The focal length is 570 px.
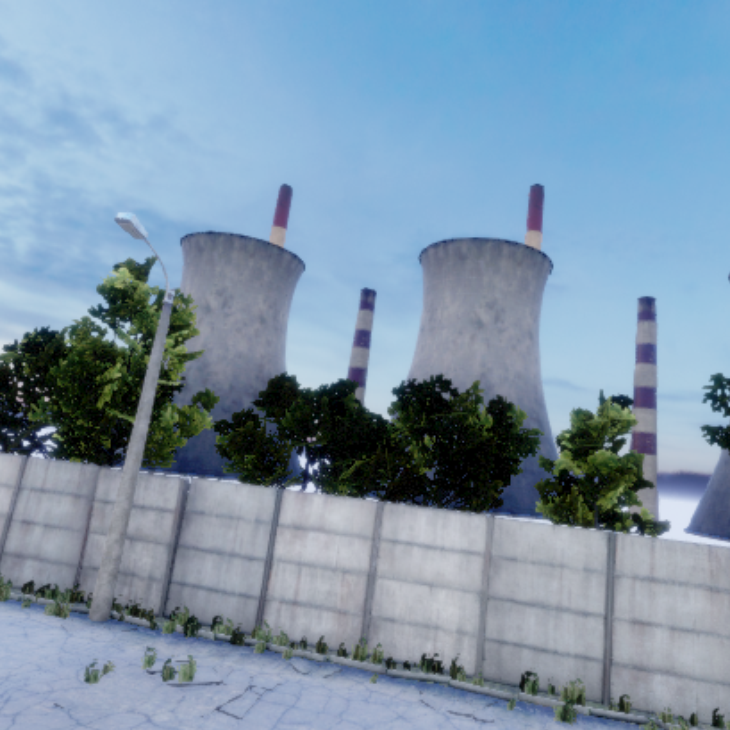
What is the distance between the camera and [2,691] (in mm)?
11229

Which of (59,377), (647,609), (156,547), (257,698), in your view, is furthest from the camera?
(59,377)

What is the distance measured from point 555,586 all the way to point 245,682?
7144 mm

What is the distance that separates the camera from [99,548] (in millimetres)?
17529

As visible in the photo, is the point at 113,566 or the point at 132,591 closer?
the point at 113,566

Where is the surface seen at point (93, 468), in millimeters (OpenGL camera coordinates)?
(-8017, -3098, -18283)

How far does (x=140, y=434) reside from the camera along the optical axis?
16.5 metres

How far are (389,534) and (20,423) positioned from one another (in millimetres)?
18470

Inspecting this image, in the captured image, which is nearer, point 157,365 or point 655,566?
point 655,566

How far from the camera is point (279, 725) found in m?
10.6

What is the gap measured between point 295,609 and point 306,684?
2.91m

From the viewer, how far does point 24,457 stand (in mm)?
19089

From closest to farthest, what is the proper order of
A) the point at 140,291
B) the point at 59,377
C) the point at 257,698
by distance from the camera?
the point at 257,698
the point at 59,377
the point at 140,291

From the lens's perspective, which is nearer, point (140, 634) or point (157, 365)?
point (140, 634)

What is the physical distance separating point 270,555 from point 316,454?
182 inches

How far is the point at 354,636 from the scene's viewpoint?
48.7 ft

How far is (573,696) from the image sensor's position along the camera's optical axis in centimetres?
1261

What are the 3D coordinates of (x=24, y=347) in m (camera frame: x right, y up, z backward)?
(-14.41, 0.79, -26.12)

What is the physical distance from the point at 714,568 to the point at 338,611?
9119mm

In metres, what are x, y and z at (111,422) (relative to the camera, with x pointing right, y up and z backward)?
(-8.24, -1.87, -19.98)

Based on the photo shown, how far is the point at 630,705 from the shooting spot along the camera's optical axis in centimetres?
1238

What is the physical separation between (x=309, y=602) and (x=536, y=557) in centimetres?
598

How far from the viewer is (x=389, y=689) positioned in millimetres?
12689
